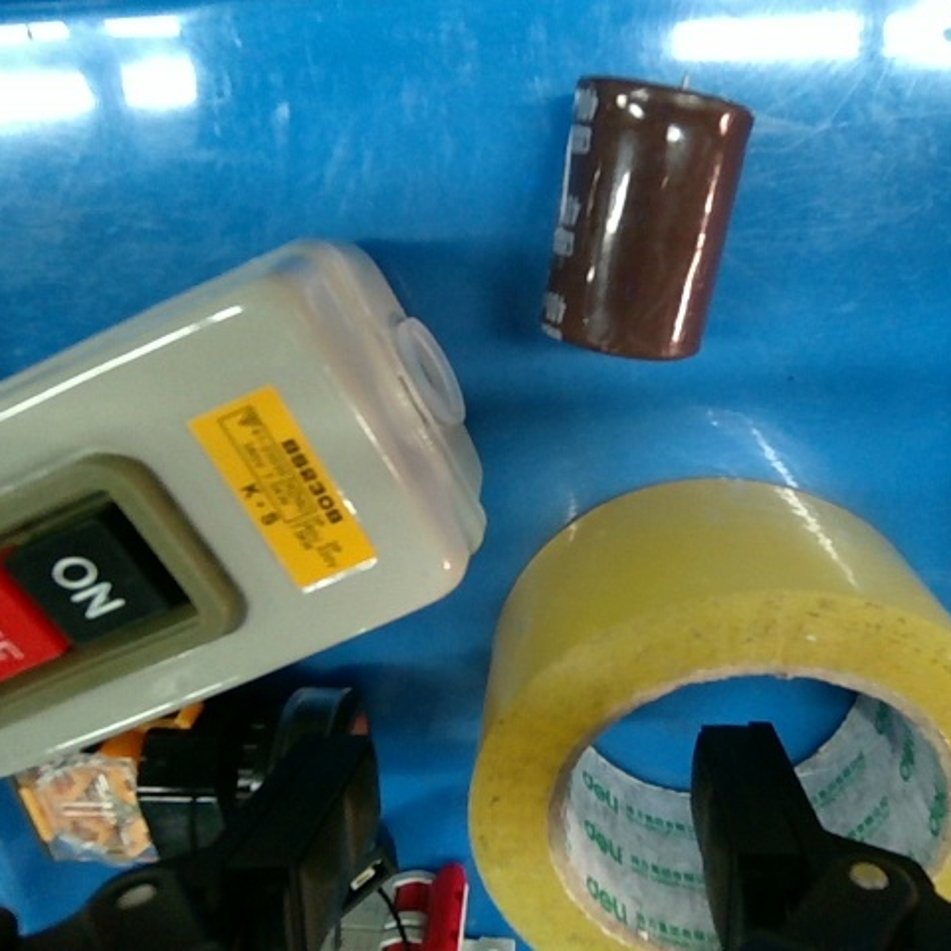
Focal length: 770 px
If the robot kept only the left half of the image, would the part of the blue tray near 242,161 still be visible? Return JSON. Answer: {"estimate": "yes"}
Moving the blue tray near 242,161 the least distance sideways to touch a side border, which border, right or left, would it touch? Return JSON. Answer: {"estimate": "left"}
